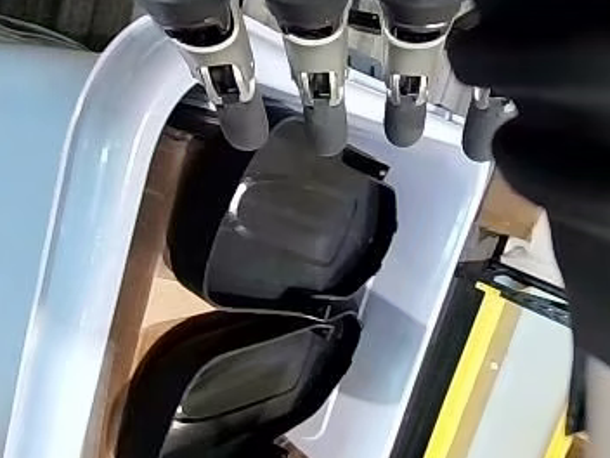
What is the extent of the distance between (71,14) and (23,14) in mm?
53

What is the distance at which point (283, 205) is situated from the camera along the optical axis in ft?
1.37

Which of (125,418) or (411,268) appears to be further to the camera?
(411,268)

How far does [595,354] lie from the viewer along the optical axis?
0.199ft

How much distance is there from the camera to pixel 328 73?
153 mm

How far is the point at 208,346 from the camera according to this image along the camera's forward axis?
373 millimetres

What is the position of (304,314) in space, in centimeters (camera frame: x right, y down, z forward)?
(0.0, 7.1, 44.6)

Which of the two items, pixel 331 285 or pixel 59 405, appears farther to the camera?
pixel 331 285

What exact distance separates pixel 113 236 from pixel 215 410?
0.768 feet

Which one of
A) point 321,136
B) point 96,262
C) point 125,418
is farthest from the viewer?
point 125,418

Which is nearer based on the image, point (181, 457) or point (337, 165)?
point (181, 457)

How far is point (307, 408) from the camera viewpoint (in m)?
0.52

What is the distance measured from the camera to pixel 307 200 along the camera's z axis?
43.9cm

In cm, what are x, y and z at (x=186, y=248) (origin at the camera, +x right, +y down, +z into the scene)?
(-6.9, 1.2, 32.7)

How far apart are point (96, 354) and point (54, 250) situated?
0.05 m

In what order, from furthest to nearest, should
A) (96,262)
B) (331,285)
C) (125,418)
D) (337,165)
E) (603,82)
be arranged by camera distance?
(331,285)
(337,165)
(125,418)
(96,262)
(603,82)

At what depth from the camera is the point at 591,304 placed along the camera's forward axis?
0.06 m

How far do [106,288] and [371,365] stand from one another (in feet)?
1.27

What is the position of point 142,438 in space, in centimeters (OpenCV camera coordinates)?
(-10.2, 13.3, 35.1)

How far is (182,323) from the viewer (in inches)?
15.00

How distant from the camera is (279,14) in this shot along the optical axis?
0.416ft

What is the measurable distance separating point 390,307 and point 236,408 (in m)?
0.20

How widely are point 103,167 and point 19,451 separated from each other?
0.13 m
